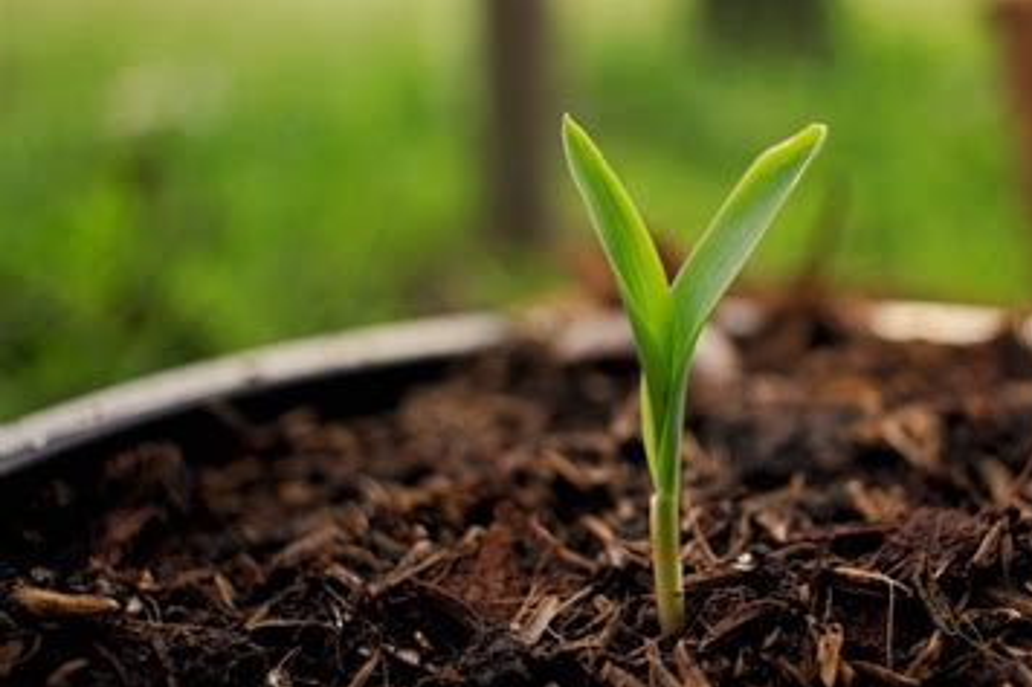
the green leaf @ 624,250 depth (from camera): 30.0 cm.
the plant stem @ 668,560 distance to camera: 30.4 cm.
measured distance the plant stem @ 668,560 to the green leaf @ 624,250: 4.5 cm.
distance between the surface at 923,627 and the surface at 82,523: 13.9 cm.
